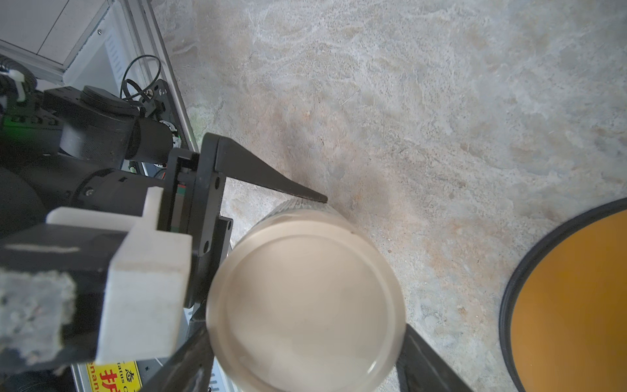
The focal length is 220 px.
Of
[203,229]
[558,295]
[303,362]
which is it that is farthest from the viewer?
[558,295]

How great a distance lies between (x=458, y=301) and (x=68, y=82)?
0.829 m

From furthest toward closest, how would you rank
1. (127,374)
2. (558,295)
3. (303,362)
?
(127,374), (558,295), (303,362)

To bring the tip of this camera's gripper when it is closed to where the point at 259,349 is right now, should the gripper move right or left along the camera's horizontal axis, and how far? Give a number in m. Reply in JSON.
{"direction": "left", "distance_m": 0.019}

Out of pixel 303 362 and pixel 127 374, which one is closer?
pixel 303 362

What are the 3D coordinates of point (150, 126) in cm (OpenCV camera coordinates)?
(-22.8, -10.9, 32.3)

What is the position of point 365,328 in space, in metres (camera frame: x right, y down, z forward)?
(0.024, 0.045, 0.087)

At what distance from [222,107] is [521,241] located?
1.306ft

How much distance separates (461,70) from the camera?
0.223 m

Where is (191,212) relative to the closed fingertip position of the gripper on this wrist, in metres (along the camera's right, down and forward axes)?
(-0.072, -0.046, 0.044)

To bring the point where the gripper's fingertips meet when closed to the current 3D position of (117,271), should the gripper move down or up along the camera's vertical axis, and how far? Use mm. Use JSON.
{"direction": "up", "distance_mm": 33}

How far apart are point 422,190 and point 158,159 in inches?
14.83

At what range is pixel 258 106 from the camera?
316mm

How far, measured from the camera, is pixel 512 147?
0.210 metres

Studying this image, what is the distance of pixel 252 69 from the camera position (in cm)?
31.7

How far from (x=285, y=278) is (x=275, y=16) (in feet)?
1.130

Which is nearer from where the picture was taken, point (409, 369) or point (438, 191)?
point (409, 369)

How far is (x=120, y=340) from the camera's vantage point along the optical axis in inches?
2.57

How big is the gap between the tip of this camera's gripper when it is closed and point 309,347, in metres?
0.007

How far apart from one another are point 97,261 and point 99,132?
0.298 meters

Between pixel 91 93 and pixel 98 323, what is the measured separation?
31.3 cm

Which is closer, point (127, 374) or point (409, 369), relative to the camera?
point (409, 369)

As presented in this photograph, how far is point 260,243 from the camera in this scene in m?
0.082

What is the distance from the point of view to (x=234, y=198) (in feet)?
1.104

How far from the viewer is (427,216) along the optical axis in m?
0.238

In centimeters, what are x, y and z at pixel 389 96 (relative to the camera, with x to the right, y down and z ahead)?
(9.6, -11.6, 25.0)

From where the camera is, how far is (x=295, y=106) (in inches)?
11.55
